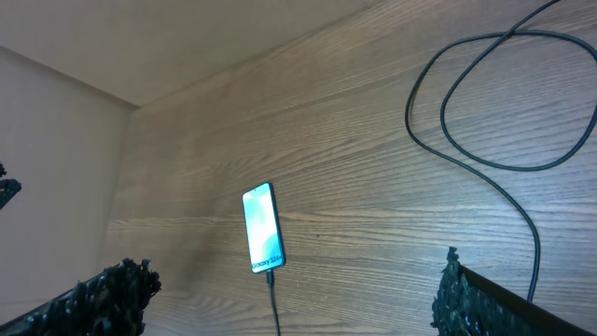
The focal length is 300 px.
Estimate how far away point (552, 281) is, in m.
0.322
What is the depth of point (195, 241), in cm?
67.8
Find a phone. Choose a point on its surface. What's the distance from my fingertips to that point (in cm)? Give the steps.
Where the fingertips would meet: at (295, 277), depth ≈ 9.5 cm
Phone: at (266, 250), depth ≈ 54.7 cm
Ahead = object depth − fingertip depth = 54.7 − 9.5 = 45.2 cm
Right of the fingertips ≈ -5.3 cm
Down from the fingertips ≈ 11.7 cm
Straight-line distance = √(ahead² + right² + down²) = √(45.2² + (-5.3)² + 11.7²) = 47.0 cm
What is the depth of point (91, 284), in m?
0.073
